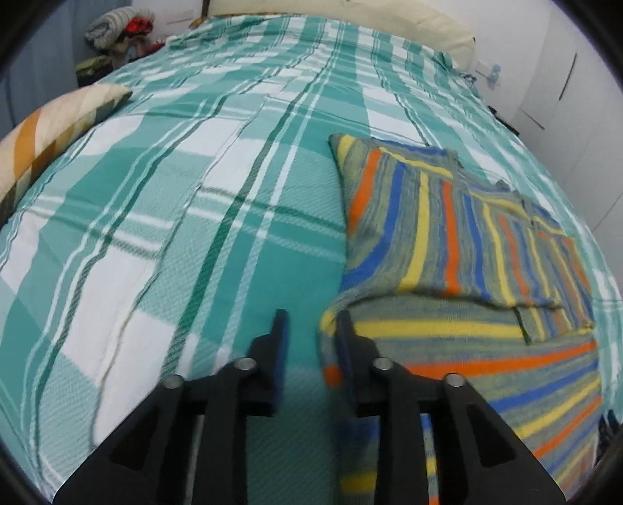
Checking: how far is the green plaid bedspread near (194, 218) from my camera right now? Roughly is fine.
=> 124mm
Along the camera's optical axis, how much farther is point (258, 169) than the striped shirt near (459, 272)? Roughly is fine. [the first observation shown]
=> 28mm
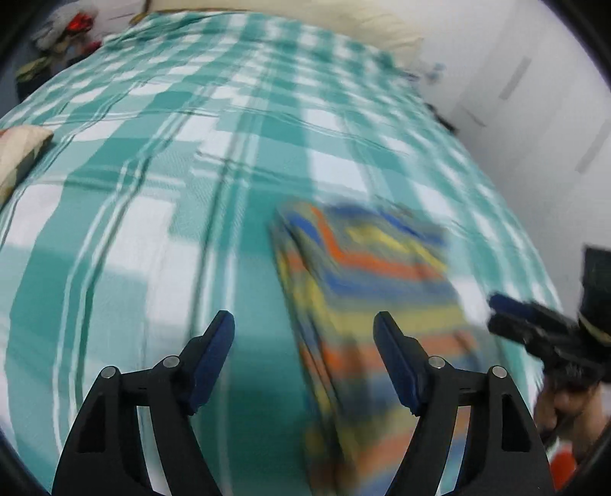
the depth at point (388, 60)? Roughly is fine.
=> 861mm
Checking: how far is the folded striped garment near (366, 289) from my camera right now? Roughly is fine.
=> 176mm
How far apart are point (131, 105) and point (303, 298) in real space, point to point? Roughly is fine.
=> 365mm
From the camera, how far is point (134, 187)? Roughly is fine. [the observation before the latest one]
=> 130mm
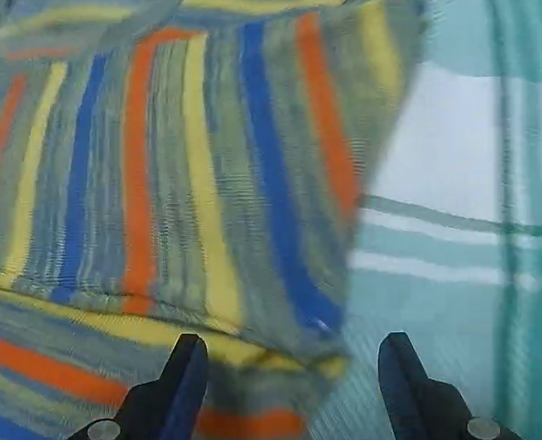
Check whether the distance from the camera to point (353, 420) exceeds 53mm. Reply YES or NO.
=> YES
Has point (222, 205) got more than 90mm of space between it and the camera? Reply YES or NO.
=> YES
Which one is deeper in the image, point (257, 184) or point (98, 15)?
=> point (98, 15)
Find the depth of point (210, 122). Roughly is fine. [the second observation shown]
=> 243mm
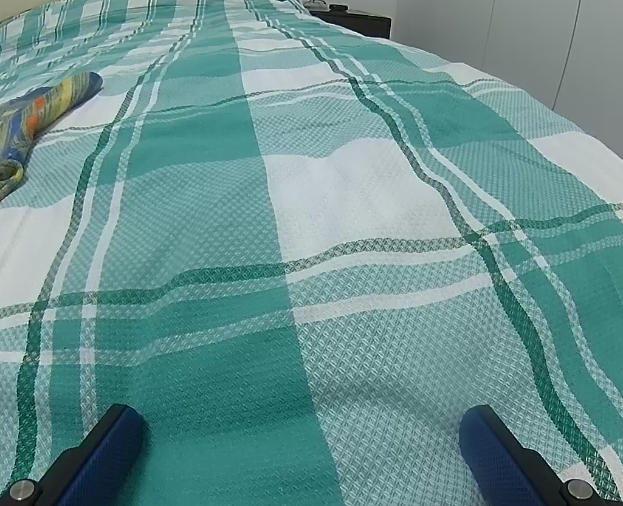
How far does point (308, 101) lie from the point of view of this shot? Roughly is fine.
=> 215mm
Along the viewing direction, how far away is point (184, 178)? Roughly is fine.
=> 153mm
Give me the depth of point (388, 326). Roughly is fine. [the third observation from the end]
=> 93mm
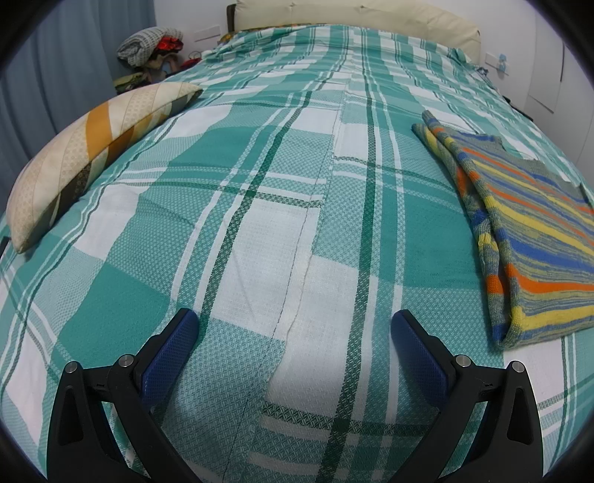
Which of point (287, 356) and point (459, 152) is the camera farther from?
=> point (459, 152)
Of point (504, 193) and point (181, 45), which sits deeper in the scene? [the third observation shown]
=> point (181, 45)
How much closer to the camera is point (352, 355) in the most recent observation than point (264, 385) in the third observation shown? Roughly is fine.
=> 24mm
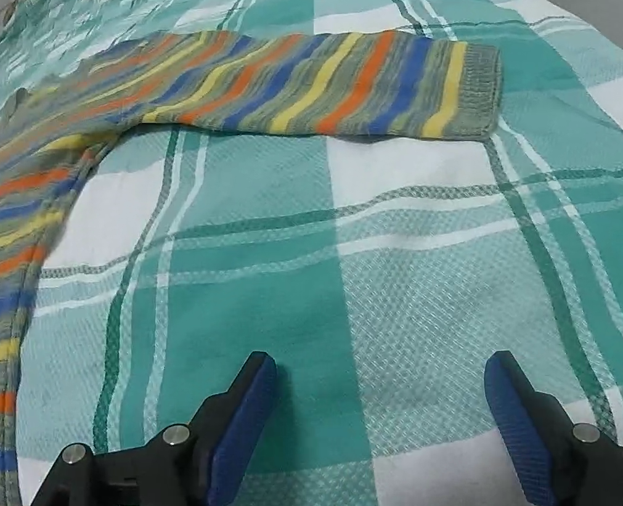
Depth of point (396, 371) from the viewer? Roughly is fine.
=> 107mm
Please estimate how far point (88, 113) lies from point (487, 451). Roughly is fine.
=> 315mm
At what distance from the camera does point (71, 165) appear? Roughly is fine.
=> 212mm
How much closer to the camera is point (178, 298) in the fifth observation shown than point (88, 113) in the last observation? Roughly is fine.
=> 129mm
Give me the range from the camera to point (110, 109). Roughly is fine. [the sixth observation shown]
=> 240mm
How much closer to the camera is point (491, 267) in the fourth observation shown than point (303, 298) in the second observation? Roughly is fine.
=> 40mm
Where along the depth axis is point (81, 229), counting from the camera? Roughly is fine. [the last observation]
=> 177mm
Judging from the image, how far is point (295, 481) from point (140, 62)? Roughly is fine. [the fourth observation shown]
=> 454mm
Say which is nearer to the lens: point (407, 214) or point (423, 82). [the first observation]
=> point (407, 214)
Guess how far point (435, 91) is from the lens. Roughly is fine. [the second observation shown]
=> 1215mm
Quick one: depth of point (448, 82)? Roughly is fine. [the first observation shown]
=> 803mm
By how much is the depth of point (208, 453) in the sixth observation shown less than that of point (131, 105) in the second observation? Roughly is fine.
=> 160mm
